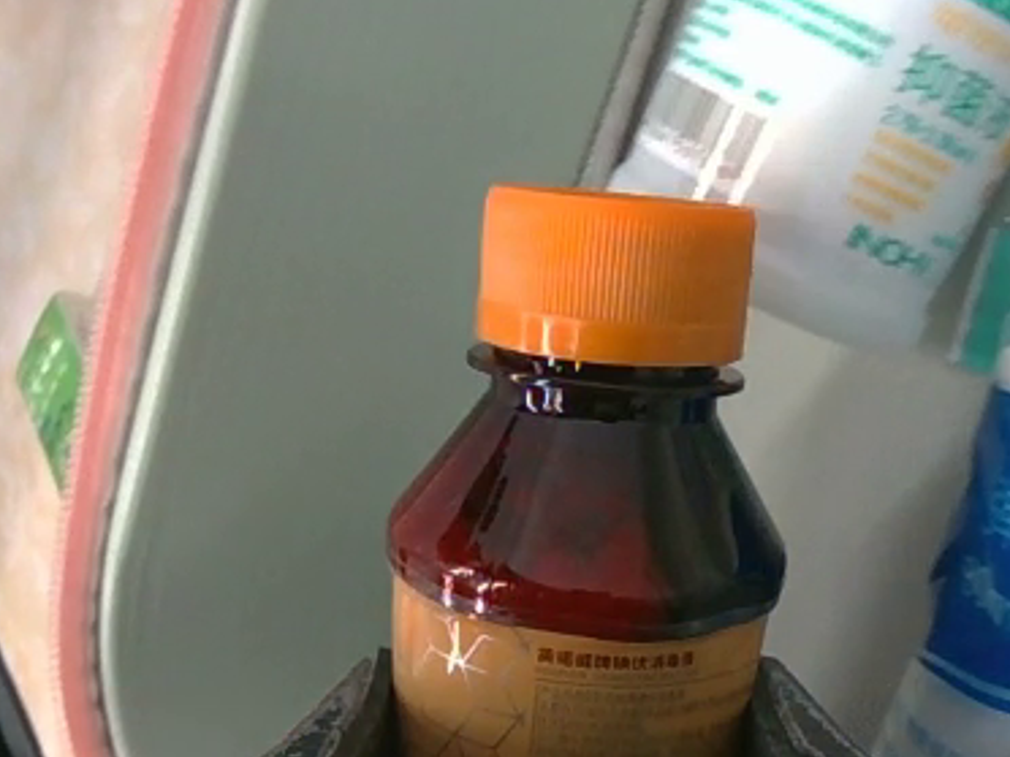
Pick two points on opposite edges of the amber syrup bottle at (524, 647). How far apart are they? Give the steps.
Physical size ≈ 3.8 cm
Opposite edges: (394, 647), (758, 649)
Apparent size = √((758 − 394)² + (649 − 647)²) = 364 px
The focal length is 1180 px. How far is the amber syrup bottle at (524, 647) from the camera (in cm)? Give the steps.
Depth = focal length × physical size ÷ apparent size = 1180 × 3.8 ÷ 364 = 12.3 cm
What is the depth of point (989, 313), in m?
0.157
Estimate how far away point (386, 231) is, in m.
0.179
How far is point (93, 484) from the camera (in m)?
0.173
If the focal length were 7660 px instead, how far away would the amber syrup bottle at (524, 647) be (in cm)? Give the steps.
Depth = focal length × physical size ÷ apparent size = 7660 × 3.8 ÷ 364 = 80.0 cm
